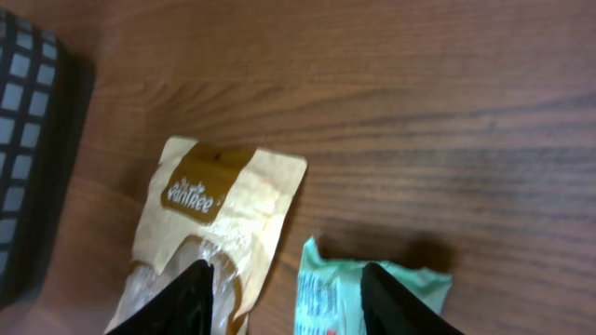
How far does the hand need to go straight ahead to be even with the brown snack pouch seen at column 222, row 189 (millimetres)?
Approximately 115 mm

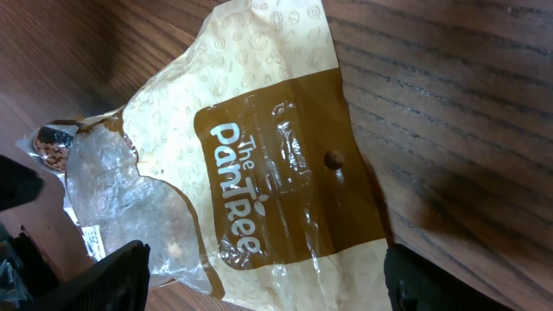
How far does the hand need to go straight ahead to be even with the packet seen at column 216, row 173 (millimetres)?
Approximately 36 mm

